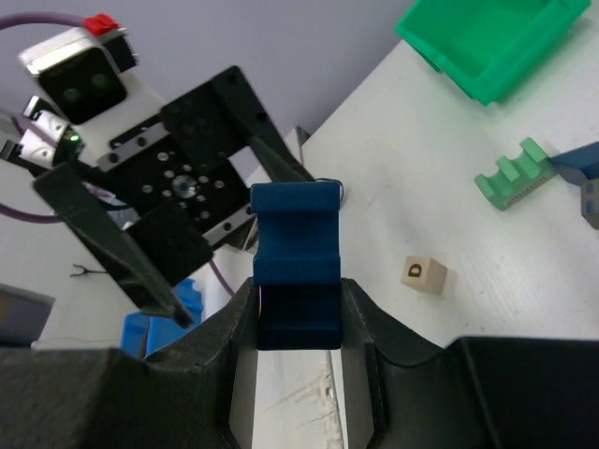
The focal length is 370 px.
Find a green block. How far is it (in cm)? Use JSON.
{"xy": [520, 175], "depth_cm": 31.4}
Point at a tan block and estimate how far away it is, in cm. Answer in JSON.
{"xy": [423, 275], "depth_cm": 34.7}
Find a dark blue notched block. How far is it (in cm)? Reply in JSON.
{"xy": [577, 166], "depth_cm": 27.5}
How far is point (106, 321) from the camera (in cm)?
207.5
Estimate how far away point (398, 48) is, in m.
0.593
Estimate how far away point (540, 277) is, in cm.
29.1
